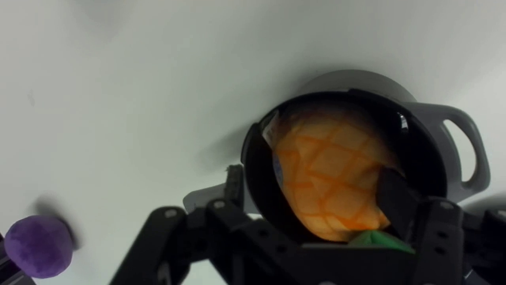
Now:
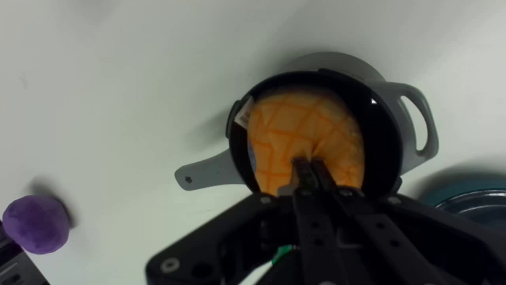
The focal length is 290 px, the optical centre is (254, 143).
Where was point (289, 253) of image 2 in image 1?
on the gripper
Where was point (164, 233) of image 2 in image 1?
hidden
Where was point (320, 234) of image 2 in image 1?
on the gripper
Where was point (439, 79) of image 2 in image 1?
[480, 100]
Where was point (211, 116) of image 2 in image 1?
[223, 136]
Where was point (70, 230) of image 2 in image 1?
[73, 252]
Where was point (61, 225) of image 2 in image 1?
[64, 248]
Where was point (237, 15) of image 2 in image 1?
[252, 30]
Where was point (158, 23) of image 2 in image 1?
[168, 38]
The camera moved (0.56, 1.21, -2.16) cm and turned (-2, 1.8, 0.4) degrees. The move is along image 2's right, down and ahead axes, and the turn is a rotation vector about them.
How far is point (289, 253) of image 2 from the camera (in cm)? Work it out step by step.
Match in image 1: it moves with the camera, so can't triangulate
Estimated depth ~ 9.5 cm
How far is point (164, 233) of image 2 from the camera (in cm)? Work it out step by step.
Match in image 1: hidden, so can't triangulate
Estimated depth ~ 37.3 cm
